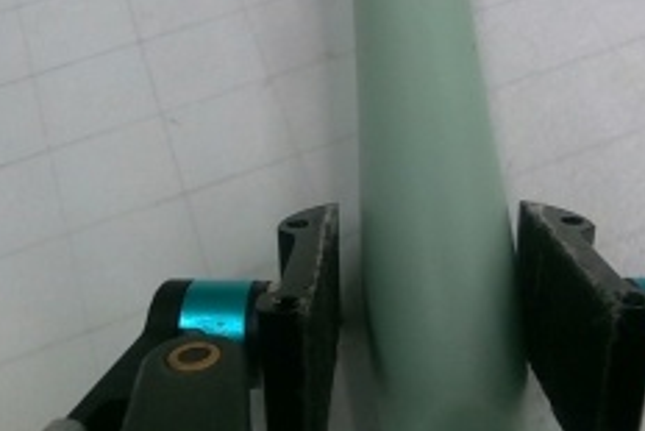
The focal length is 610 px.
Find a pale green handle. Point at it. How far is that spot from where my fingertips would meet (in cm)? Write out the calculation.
Where the fingertips would meet: at (415, 267), depth ≈ 11.2 cm
Pale green handle: at (437, 246), depth ≈ 8.4 cm
Forward = object depth - fingertip depth = 8.4 - 11.2 = -2.8 cm
Right of the fingertips ≈ 0.1 cm
Down from the fingertips ≈ -0.5 cm
Distance = √(forward² + right² + down²) = √((-2.8)² + 0.1² + (-0.5)²) = 2.8 cm
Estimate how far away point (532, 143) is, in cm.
12.3
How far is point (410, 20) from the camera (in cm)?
10.2
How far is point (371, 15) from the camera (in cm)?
10.8
